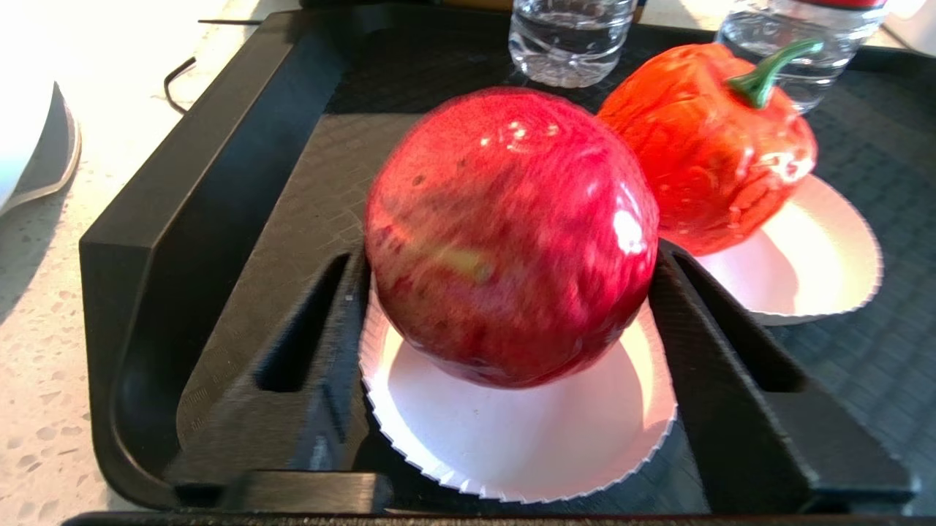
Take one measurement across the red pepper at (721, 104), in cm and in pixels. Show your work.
True size ≈ 6.6 cm
Edge pixels: (690, 45), (777, 211)
Size in pixels = √((777 − 690)² + (211 − 45)²) = 187 px
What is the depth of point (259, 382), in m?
0.077
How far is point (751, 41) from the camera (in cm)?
24.2
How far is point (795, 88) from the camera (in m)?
0.242
